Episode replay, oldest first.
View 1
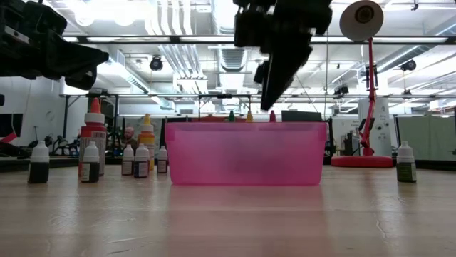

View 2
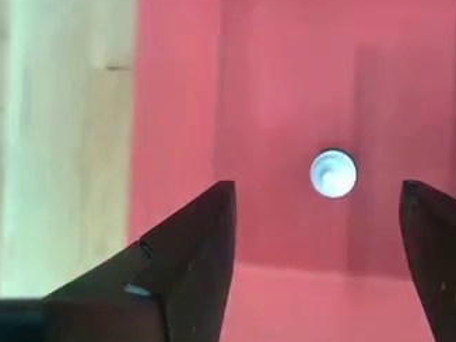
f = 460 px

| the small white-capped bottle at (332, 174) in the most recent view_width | 0.8 inches |
